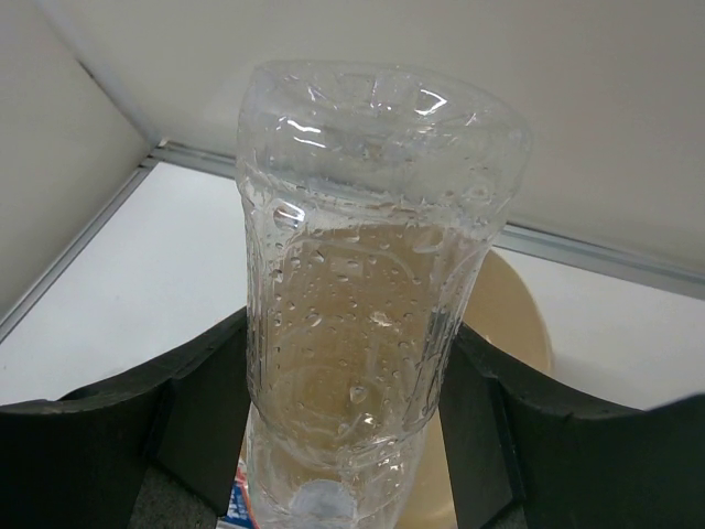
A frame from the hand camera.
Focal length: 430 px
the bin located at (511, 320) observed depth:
33.7 cm.
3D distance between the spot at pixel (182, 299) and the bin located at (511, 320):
53.1 cm.
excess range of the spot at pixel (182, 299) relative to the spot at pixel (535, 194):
12.7 cm.
